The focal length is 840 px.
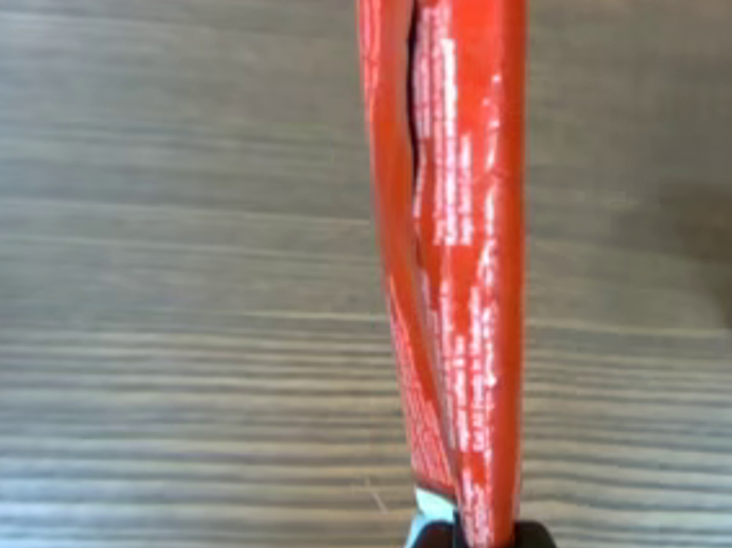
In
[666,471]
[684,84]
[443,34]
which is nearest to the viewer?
[443,34]

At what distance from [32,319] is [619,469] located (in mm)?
224

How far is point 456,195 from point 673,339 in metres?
0.258

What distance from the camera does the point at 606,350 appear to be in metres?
0.309

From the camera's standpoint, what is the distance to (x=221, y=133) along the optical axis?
30.6 centimetres

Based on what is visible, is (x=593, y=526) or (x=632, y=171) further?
(x=593, y=526)

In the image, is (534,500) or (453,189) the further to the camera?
(534,500)

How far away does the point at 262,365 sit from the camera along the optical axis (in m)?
0.317

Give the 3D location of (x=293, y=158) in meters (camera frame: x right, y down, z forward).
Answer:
(-0.025, -0.041, 0.306)

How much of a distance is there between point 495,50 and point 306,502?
0.274 m

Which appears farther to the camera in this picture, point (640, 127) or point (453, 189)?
point (640, 127)

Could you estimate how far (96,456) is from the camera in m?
0.325

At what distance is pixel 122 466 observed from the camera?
32.5 centimetres

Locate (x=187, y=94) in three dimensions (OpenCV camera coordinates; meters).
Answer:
(-0.061, -0.063, 0.304)

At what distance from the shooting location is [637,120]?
0.296 meters

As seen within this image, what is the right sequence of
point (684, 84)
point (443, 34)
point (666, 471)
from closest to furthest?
point (443, 34) < point (684, 84) < point (666, 471)

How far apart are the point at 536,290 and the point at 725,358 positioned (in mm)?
79

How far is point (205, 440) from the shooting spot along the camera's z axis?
322mm

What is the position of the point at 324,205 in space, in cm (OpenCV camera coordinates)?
(-1.4, -2.5, 30.7)

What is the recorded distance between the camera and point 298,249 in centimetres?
31.0

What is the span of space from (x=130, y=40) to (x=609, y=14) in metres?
0.169

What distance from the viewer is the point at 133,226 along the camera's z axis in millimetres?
312

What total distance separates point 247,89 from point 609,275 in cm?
14.8
